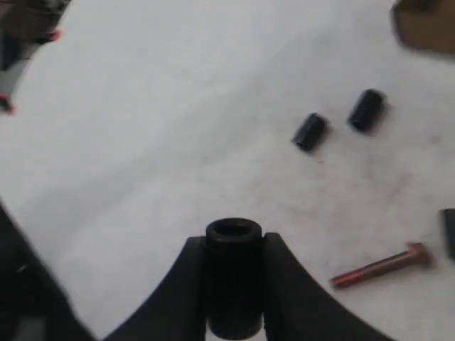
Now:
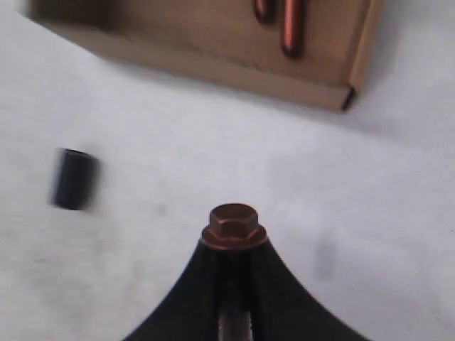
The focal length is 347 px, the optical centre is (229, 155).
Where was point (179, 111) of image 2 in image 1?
out of view
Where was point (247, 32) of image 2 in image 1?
out of view
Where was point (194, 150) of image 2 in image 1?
out of view
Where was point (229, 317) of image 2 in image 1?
moved
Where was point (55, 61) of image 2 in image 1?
out of view
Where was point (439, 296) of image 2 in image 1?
out of view
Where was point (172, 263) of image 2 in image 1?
[435, 163]
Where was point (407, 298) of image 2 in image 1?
out of view
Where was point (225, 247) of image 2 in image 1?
moved
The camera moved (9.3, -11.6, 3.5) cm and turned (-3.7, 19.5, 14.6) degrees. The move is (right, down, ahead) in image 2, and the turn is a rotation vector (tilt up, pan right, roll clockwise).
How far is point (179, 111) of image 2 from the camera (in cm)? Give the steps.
Same point in image 1: out of view, so can't triangulate
Depth ~ 26.3 cm
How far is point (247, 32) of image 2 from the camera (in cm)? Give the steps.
Same point in image 1: out of view, so can't triangulate
Depth ~ 25.6 cm
